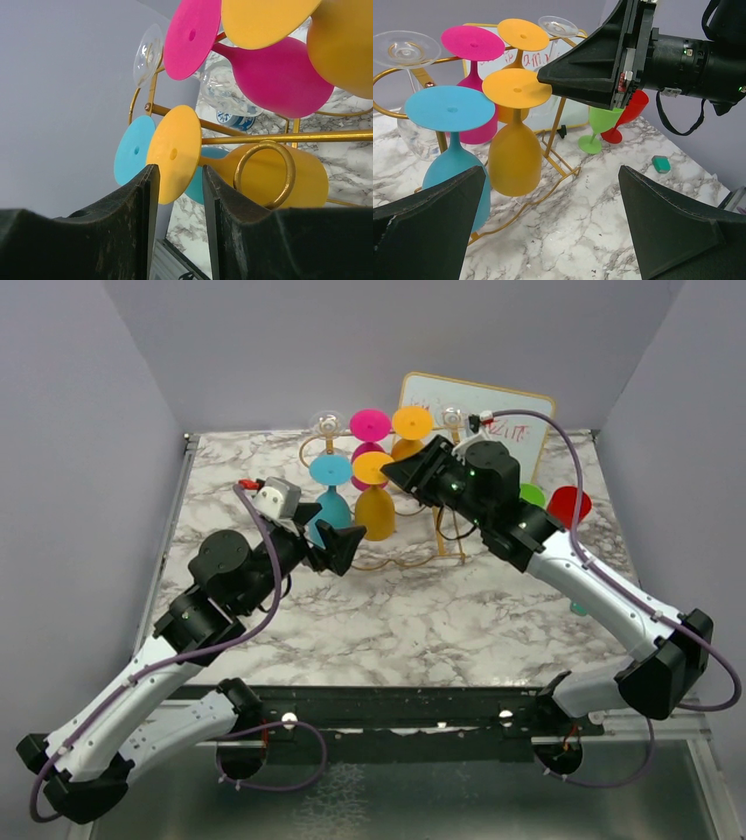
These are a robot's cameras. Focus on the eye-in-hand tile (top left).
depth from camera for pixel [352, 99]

It's 387 mm away.

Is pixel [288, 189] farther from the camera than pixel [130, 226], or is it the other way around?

I'd go with pixel [288, 189].

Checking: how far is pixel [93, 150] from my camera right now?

Pixel [93, 150] sits about 658 mm away.

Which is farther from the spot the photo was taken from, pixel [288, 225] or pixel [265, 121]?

Pixel [265, 121] is the more distant one.

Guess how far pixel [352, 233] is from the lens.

I'd estimate 31 mm.

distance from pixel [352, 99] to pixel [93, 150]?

approx 627 mm

